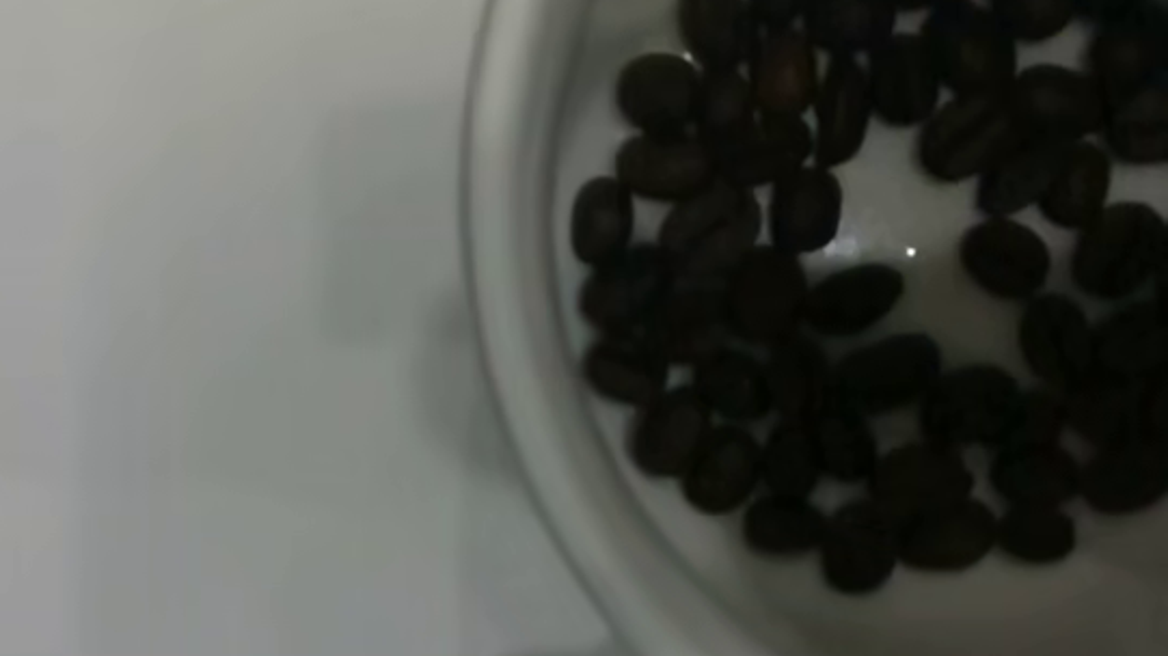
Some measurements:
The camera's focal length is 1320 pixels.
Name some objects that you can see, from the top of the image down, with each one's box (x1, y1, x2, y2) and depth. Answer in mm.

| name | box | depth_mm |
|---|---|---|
| dark coffee bean | [872, 35, 939, 125] | 167 |
| dark coffee bean | [617, 54, 702, 138] | 170 |
| dark coffee bean | [615, 136, 710, 201] | 172 |
| dark coffee bean | [1041, 142, 1110, 229] | 167 |
| dark coffee bean | [771, 168, 842, 252] | 171 |
| dark coffee bean | [572, 177, 633, 265] | 174 |
| dark coffee bean | [1073, 203, 1164, 298] | 166 |
| dark coffee bean | [961, 218, 1051, 298] | 169 |
| dark coffee bean | [732, 246, 807, 343] | 172 |
| dark coffee bean | [803, 265, 905, 337] | 171 |
| dark coffee bean | [1019, 296, 1095, 391] | 169 |
| dark coffee bean | [836, 334, 941, 414] | 172 |
| dark coffee bean | [630, 388, 710, 477] | 174 |
| dark coffee bean | [684, 427, 760, 516] | 174 |
| dark coffee bean | [745, 496, 823, 557] | 174 |
| dark coffee bean | [900, 501, 997, 572] | 170 |
| dark coffee bean | [997, 507, 1075, 565] | 170 |

